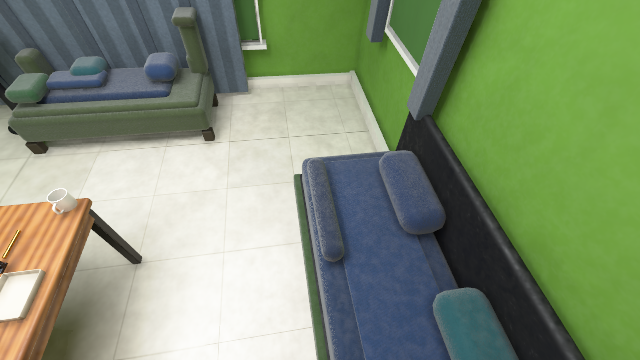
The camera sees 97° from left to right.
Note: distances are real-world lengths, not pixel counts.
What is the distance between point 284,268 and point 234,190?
0.847 m

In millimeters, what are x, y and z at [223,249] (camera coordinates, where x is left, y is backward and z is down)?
(725, -2131, 522)

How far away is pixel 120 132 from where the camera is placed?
259.0 cm

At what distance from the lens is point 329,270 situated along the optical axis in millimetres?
1575

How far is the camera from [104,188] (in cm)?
243.1

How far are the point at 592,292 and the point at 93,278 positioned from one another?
2.728m

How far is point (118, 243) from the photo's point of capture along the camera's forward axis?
178.9cm

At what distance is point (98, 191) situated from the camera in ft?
7.902

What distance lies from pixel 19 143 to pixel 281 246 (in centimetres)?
277.6

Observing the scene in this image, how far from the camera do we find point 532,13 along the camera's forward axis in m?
1.150

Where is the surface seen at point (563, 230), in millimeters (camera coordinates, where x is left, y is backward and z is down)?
(-954, -1111, 198)

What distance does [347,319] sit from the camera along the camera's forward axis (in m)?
1.420

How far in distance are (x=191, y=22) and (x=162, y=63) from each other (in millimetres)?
441

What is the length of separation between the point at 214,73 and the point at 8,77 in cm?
192.8

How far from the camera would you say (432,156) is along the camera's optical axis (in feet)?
5.722

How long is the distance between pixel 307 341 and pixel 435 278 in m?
0.879

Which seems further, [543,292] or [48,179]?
[48,179]

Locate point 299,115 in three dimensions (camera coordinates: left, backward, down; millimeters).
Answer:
(229, -3161, -719)

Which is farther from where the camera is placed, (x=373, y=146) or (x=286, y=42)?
(x=286, y=42)

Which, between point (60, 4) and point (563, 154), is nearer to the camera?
point (563, 154)

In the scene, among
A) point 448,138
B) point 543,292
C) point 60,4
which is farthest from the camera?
point 60,4

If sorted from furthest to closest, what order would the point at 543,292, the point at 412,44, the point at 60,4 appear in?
the point at 60,4 > the point at 412,44 > the point at 543,292

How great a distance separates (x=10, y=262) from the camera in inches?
50.64
